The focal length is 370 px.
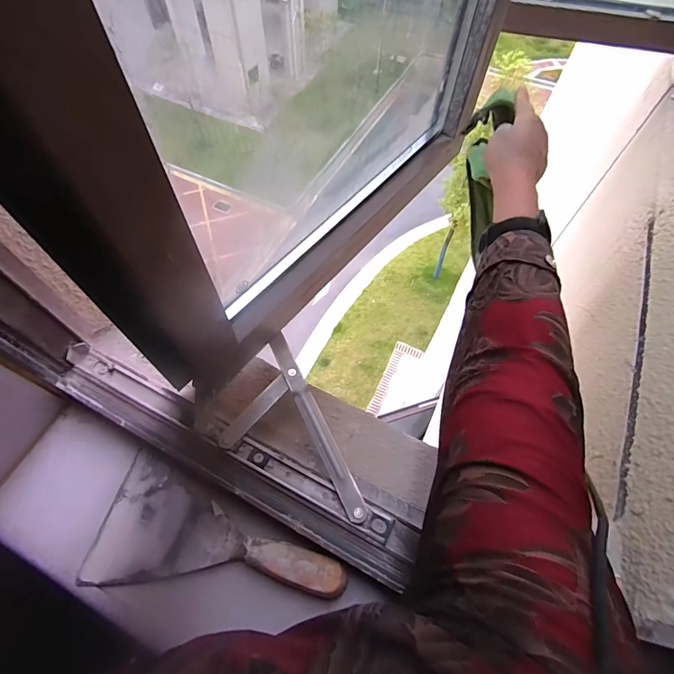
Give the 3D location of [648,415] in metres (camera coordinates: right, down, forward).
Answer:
(0.325, 0.082, 0.386)

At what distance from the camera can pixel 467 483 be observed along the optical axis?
211 mm

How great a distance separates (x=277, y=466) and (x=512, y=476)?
207 millimetres

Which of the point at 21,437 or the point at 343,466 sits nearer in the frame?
the point at 343,466

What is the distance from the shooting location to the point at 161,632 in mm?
287

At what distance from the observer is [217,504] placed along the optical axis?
32.7 centimetres

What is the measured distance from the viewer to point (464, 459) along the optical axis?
0.758 ft

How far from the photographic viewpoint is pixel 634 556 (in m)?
0.32

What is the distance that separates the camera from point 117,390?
374mm

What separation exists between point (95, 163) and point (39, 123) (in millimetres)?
23

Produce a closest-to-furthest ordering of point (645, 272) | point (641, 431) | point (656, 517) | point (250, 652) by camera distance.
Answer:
point (250, 652) → point (656, 517) → point (641, 431) → point (645, 272)

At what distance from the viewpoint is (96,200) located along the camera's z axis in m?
0.17

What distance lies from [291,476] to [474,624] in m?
0.21

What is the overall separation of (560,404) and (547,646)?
152 mm

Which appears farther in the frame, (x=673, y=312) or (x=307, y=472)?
(x=673, y=312)

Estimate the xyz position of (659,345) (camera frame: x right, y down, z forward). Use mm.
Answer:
(365, 9, 419)

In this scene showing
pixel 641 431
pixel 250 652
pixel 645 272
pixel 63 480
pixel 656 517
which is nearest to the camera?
pixel 250 652

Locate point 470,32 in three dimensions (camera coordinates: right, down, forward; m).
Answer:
(0.150, -0.343, 0.417)

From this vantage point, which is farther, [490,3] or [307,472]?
[490,3]

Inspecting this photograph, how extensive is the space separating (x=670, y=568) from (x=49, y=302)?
0.58 meters

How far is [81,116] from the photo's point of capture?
145mm

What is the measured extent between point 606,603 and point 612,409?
14.48 inches

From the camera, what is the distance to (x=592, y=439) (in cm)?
46.3
